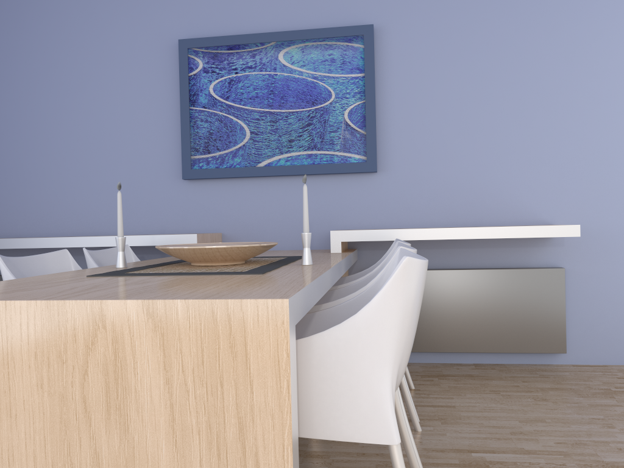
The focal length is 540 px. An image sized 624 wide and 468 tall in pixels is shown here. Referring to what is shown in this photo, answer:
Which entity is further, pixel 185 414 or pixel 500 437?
pixel 500 437

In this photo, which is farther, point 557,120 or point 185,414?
point 557,120

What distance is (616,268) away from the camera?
10.5ft

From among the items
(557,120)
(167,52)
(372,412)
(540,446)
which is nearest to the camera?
(372,412)

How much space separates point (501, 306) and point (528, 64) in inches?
57.5

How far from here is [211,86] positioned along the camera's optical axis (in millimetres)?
3461

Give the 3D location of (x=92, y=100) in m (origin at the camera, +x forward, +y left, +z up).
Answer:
(3.65, 1.48, 0.90)

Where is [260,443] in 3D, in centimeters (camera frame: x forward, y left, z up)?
(111, 11, -43)

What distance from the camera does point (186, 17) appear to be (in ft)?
11.6

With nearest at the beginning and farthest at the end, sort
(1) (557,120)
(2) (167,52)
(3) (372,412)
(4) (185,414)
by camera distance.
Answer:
(4) (185,414), (3) (372,412), (1) (557,120), (2) (167,52)

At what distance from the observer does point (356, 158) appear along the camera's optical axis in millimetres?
3336

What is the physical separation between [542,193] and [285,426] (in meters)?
2.66

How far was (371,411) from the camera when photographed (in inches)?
48.5

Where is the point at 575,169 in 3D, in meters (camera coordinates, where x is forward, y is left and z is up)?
(3.22, -1.57, 0.39)

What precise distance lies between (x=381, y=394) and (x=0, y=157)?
3.55 meters

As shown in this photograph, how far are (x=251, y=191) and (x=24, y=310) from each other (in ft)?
7.80

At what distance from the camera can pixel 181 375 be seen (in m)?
1.13

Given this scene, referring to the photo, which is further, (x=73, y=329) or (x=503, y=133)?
(x=503, y=133)

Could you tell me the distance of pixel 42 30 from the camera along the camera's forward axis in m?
3.70

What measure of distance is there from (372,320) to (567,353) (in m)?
2.50

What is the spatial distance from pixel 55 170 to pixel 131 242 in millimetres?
1023

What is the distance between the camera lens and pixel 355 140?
333cm

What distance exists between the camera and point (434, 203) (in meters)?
3.34
